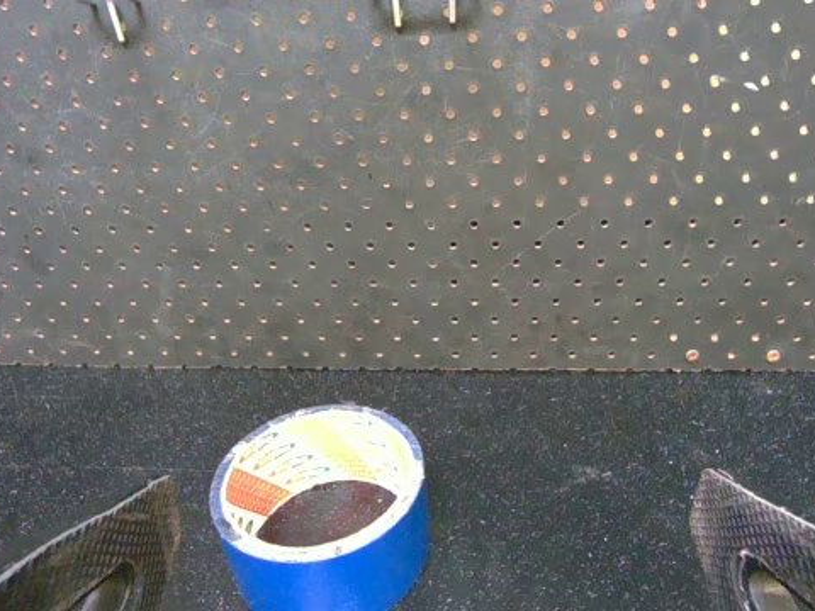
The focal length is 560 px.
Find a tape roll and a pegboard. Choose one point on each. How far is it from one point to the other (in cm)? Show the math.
Tape roll: pixel (316, 493), depth ≈ 29.3 cm
Pegboard: pixel (649, 184), depth ≈ 31.2 cm
Gap in the image plane ≈ 24.8 cm
Depth gap = 31.2 - 29.3 = 1.9 cm
Distance = sqrt(gap in the image plane^2 + depth gap^2) = sqrt(24.8^2 + 1.9^2) = 24.9 cm
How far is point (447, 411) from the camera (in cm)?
34.3
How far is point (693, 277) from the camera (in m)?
0.334
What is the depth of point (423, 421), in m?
0.336
